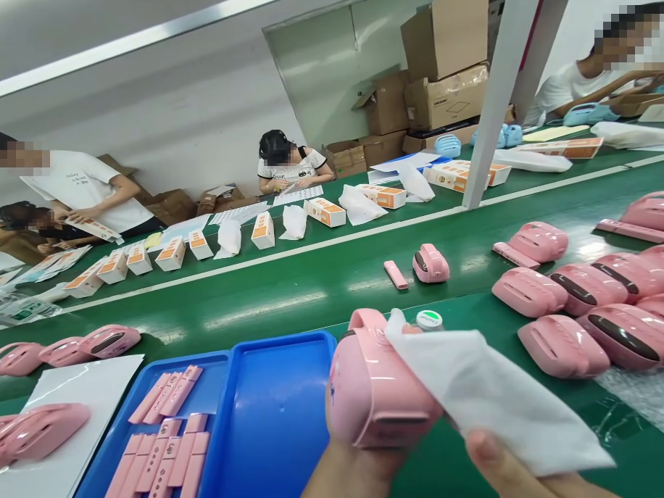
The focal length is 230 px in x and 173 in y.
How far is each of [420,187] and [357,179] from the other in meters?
2.209

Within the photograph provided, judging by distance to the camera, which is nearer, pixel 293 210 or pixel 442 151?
pixel 293 210

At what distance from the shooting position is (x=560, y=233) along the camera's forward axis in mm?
588

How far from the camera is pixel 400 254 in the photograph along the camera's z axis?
2.529 feet

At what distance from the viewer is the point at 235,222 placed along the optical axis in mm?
1105

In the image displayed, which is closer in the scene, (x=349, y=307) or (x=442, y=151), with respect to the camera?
(x=349, y=307)

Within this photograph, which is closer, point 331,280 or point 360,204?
point 331,280

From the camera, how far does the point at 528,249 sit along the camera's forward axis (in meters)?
0.633

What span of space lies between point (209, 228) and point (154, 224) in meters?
0.650

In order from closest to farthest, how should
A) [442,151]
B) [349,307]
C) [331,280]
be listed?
1. [349,307]
2. [331,280]
3. [442,151]

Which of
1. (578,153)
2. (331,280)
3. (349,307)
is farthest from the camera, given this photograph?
(578,153)

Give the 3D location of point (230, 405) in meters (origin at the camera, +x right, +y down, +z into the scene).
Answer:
(-0.213, 0.433, 0.454)

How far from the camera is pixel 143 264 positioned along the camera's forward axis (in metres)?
1.003

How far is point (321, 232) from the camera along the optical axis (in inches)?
39.37

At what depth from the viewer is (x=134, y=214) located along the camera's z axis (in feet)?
4.800

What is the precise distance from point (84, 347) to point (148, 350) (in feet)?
0.598

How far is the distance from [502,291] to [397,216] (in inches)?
21.97

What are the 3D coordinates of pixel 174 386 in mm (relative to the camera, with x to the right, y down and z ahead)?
(-377, 435, 509)

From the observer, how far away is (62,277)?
1274 mm

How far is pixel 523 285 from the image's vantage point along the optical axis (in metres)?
0.504

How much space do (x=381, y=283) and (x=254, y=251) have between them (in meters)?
0.591

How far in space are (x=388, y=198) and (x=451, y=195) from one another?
0.292 m

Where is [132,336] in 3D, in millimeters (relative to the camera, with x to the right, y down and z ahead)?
(-633, 367, 666)
